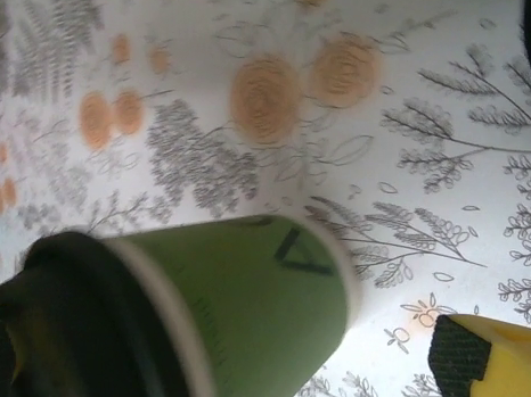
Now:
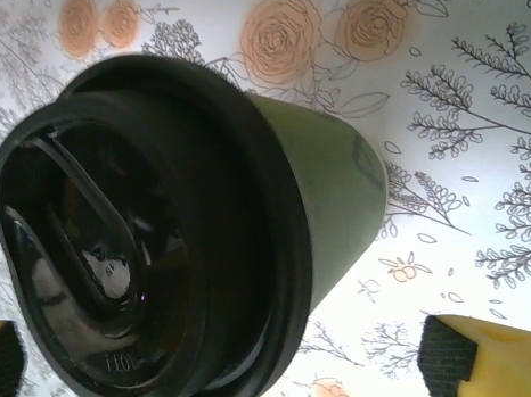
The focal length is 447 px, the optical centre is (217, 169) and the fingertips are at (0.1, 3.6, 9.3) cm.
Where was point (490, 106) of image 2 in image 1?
[472, 130]
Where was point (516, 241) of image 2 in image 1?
out of view
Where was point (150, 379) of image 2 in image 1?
out of view
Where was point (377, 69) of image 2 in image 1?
[356, 114]
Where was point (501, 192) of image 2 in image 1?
[507, 217]
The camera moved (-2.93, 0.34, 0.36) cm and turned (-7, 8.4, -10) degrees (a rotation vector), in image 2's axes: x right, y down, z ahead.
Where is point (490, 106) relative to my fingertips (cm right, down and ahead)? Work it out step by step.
Match in image 1: (472, 130)
Lens distortion: small
Corrected for the turn = (472, 130) rotated by (7, -8.4, 10) degrees = (401, 116)
Shift in x = 401 − 490 = -89 px
Pixels from centre = 401 − 217 = 184 px
Depth = (focal length × move right − pixels from centre × move ahead) ÷ shift = (447 × (-2.93) − 184 × 0.36) ÷ (-89) = (-1309.71 − 66.24) ÷ (-89) = -1375.95 ÷ (-89) = 15.5 cm
Right of the camera = (x − centre x) × depth ÷ focal length = (490 − 217) × 15.5 ÷ 447 = 9.5 cm
Down from the camera = (y − centre y) × depth ÷ focal length = (106 − 169) × 15.5 ÷ 447 = -2.2 cm
Offset = (right, down, depth) − fingertips = (9.5, -2.2, 15.5) − (0.1, 3.6, 9.3) = (9.4, -5.8, 6.2) cm
Is that point where the fingertips would close? no
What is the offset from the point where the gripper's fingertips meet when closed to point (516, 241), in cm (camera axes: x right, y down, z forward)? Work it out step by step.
Match in image 1: out of view, so can't triangulate
Depth ≈ 15.2 cm
Right of the camera = (x − centre x) × depth ÷ focal length = (516 − 217) × 15.2 ÷ 447 = 10.2 cm
Down from the camera = (y − centre y) × depth ÷ focal length = (241 − 169) × 15.2 ÷ 447 = 2.4 cm
Offset = (right, down, depth) − fingertips = (10.2, 2.4, 15.2) − (0.1, 3.6, 9.3) = (10.1, -1.2, 5.9) cm
Is that point where the fingertips would close? no
